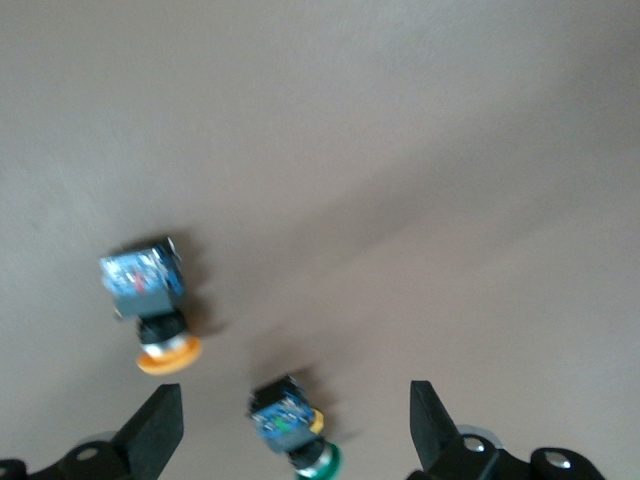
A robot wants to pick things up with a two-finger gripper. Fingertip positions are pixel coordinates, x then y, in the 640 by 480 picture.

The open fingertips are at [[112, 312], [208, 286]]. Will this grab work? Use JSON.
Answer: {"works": true}

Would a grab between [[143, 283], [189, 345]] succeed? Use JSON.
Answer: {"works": false, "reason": "too_narrow"}

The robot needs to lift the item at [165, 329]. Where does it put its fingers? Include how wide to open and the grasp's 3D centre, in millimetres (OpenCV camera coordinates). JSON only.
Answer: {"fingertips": [[96, 306], [219, 294]], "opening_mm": 79, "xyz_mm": [-107, 36, 250]}

